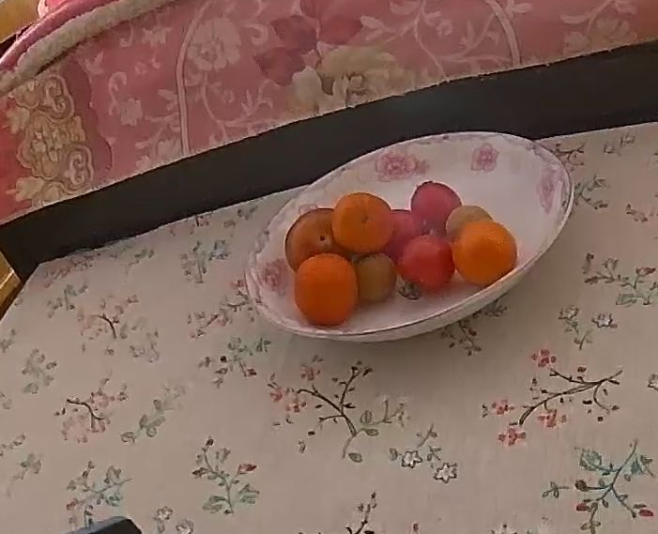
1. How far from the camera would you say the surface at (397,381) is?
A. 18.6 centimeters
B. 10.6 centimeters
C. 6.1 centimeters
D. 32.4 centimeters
D. 32.4 centimeters
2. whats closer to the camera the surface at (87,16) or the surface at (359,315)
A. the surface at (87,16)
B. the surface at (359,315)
B. the surface at (359,315)
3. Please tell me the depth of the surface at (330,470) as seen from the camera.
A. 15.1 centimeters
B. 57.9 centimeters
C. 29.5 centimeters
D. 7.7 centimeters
C. 29.5 centimeters
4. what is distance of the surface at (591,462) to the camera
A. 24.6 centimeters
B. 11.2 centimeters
A. 24.6 centimeters
